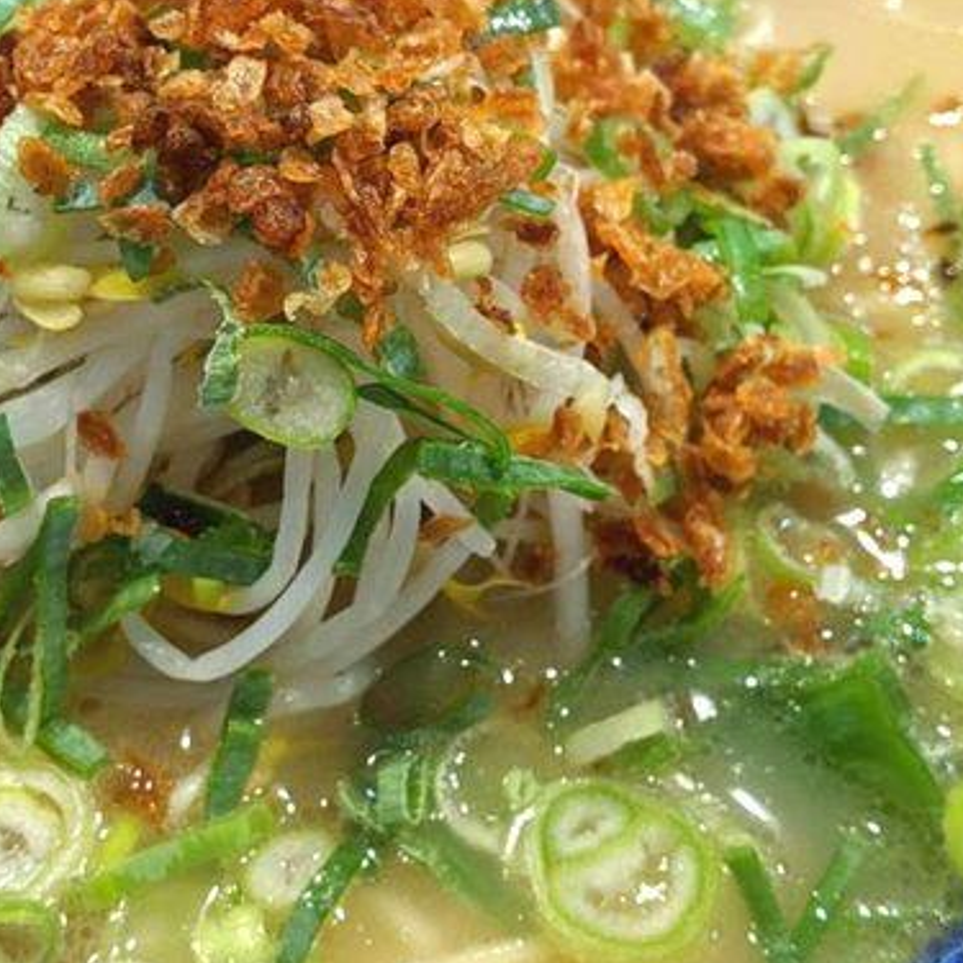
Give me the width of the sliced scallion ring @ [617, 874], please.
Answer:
roughly 1.7 cm
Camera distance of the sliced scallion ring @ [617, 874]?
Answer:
I'd estimate 28.1 cm.
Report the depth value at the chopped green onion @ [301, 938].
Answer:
The depth is 27.3 cm.
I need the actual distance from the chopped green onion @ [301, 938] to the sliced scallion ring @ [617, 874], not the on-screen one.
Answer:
About 3.2 cm apart.
